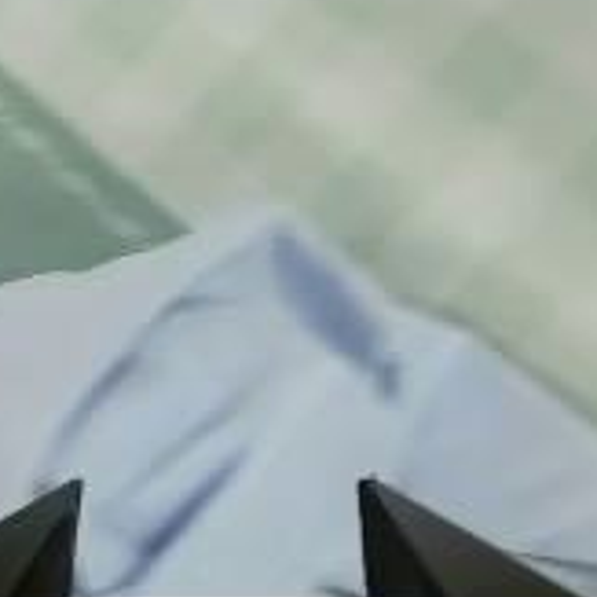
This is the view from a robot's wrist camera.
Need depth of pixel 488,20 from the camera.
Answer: About 406 millimetres.
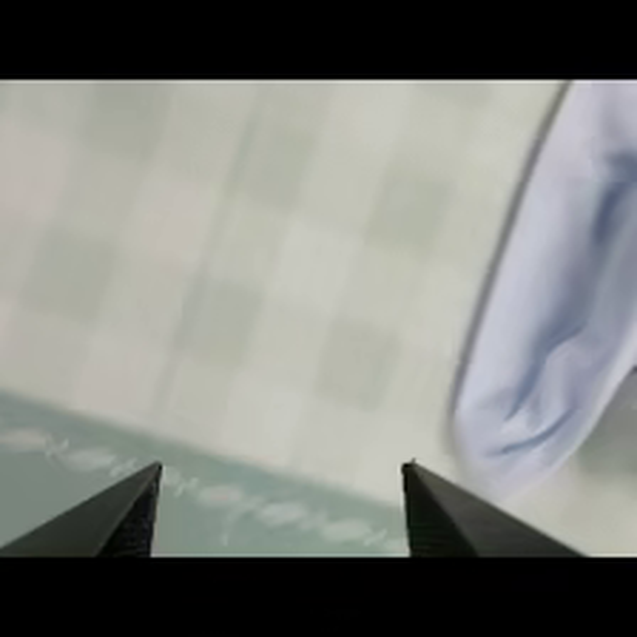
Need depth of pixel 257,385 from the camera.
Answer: About 357 millimetres.
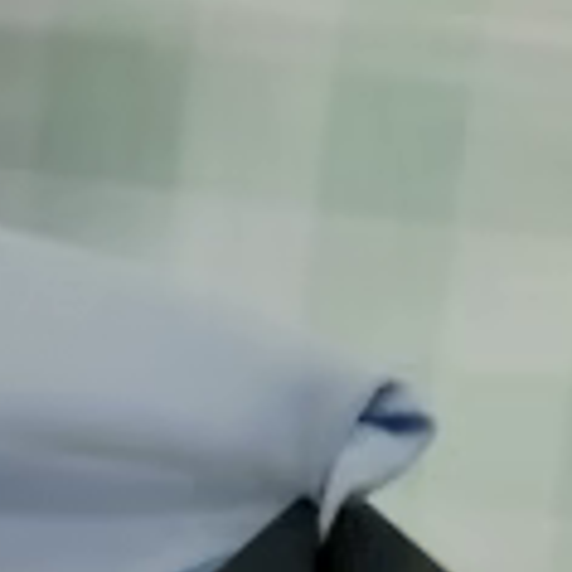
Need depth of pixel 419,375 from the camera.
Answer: About 337 millimetres.
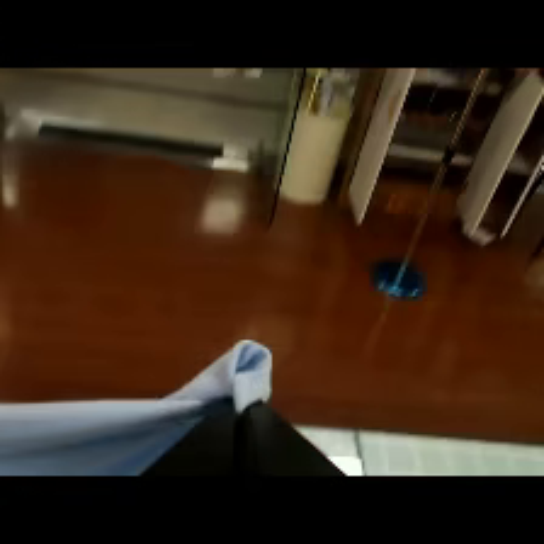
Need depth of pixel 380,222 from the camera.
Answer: About 1013 millimetres.
